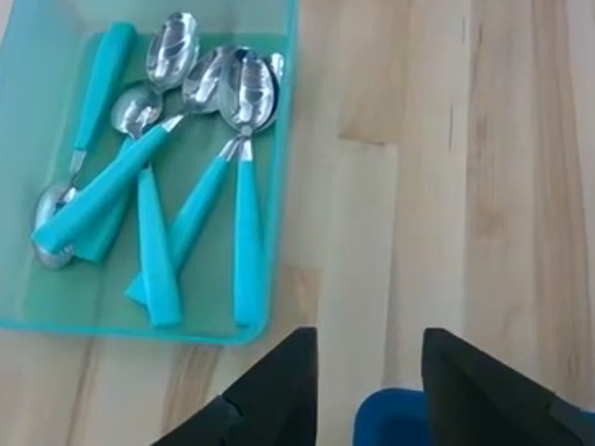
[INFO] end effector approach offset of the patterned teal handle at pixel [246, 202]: 0.238 metres.
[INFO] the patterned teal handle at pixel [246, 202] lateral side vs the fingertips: Left.
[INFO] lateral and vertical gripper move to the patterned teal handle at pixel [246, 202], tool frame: 0.060 metres to the left; 0.028 metres down.
